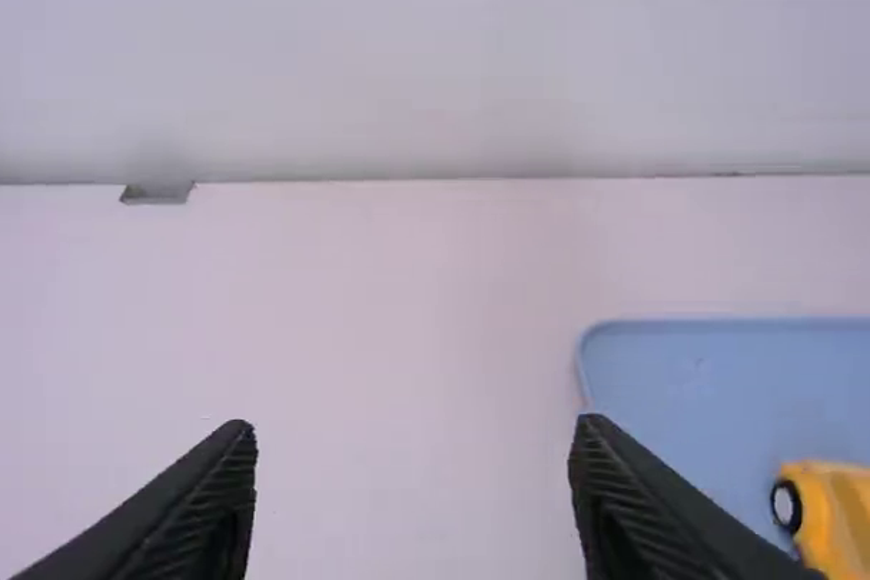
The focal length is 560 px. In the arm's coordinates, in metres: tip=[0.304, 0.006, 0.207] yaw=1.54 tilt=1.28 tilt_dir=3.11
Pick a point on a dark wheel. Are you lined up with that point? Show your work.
Dark wheel: pixel (786, 506)
Going straight down, the gripper lands: below the image
Gap right in the image: about 0.214 m
Gap up in the image: about 0.091 m
Image right, in the arm's axes = (cos(yaw), sin(yaw)) = (cos(1.54), sin(1.54)) = (0.031, 1.000)
Image up, in the arm's axes = (-sin(yaw), cos(yaw)) = (-1.000, 0.031)
Move = gap right * image right + gap up * image up = 0.214 * (0.031, 1.000) + 0.091 * (-1.000, 0.031) = (-0.084, 0.217) m
Target = tip + move = (0.304, 0.006) + (-0.084, 0.217) = (0.220, 0.223) m
Distance to move = sqrt((-0.084)^2 + 0.217^2) = 0.233 m
Lined up (within 0.02 m)? 0.233 >= 0.02, so no
